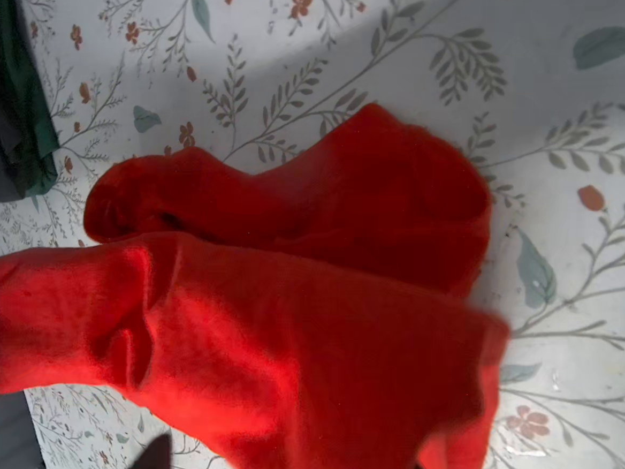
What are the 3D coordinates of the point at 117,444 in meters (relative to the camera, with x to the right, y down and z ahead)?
(-0.237, 0.238, 0.404)

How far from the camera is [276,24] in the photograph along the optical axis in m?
0.193

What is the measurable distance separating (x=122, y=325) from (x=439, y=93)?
160 mm

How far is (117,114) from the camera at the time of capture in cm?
27.5

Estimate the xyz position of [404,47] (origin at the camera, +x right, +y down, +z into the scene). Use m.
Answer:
(0.039, -0.076, 0.166)

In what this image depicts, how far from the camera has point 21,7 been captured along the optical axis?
312 millimetres

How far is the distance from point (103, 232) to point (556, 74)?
25.0 cm

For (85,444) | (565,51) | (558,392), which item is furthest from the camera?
(85,444)

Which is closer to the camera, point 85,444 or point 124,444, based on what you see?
point 124,444

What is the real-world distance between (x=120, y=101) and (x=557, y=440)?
330 millimetres

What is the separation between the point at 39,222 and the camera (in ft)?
1.263

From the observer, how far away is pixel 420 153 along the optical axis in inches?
6.50

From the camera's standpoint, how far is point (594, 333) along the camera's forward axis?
0.153 meters

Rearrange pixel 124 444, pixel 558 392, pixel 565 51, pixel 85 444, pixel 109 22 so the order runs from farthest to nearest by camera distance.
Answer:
1. pixel 85 444
2. pixel 124 444
3. pixel 109 22
4. pixel 558 392
5. pixel 565 51

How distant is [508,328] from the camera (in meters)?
0.165

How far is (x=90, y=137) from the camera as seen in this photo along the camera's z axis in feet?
0.985

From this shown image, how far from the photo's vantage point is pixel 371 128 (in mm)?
174

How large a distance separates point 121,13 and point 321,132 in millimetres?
179

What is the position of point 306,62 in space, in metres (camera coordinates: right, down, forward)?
(-0.004, -0.082, 0.189)

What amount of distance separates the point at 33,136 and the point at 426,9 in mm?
356

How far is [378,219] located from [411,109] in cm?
4.8

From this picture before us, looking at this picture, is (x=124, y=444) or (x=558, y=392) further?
(x=124, y=444)
